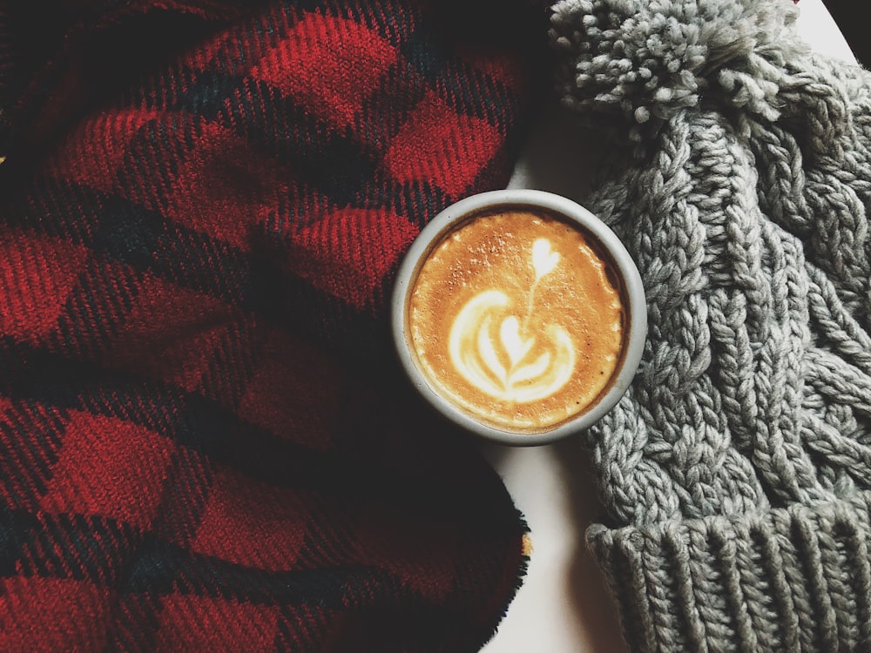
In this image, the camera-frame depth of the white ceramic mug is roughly 15 inches.
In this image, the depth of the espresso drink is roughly 15 inches.
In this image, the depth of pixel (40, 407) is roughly 16 inches.
